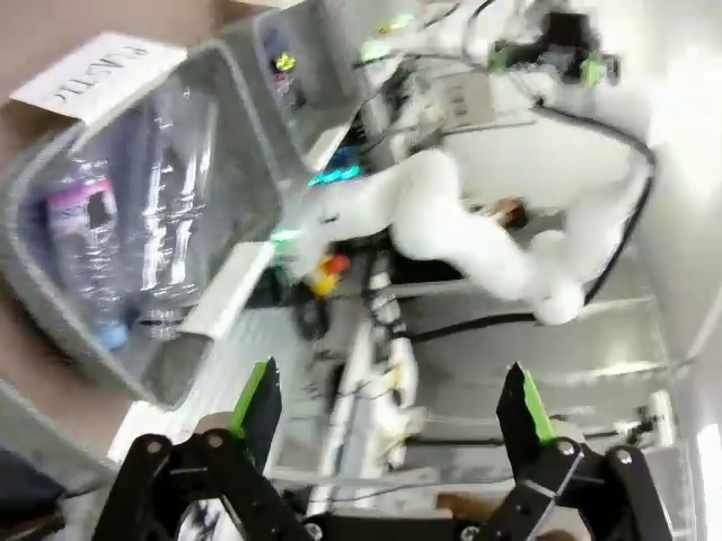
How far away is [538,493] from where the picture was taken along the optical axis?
0.250 feet

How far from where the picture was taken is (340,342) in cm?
96.0

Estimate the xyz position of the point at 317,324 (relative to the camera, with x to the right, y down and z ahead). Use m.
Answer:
(-0.078, 0.100, 0.907)

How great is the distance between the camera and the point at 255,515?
74 mm

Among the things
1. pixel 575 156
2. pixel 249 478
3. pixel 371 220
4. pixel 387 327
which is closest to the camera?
pixel 249 478

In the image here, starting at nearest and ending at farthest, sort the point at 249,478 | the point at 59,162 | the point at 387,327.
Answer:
the point at 249,478, the point at 59,162, the point at 387,327

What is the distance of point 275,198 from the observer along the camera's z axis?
1.383 feet

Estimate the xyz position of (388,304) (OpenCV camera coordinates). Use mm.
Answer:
(99, 70, 1116)

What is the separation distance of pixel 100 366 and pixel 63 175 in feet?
0.382

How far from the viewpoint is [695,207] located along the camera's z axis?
1762mm

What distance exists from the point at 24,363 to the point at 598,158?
3.042m

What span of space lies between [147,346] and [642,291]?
3116 mm

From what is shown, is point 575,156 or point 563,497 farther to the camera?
point 575,156

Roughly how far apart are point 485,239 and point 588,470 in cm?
58.9

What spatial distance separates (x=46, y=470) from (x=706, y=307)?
2744 millimetres

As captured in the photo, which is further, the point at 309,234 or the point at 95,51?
the point at 309,234

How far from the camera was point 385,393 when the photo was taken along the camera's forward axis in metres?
1.051

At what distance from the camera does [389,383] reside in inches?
42.47

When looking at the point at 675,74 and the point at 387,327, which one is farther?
the point at 675,74

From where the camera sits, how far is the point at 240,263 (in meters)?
0.372

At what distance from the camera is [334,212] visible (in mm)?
705

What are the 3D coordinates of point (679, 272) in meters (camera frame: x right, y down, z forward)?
(2.095, -0.046, 2.027)

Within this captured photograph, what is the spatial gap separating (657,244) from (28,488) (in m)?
3.151
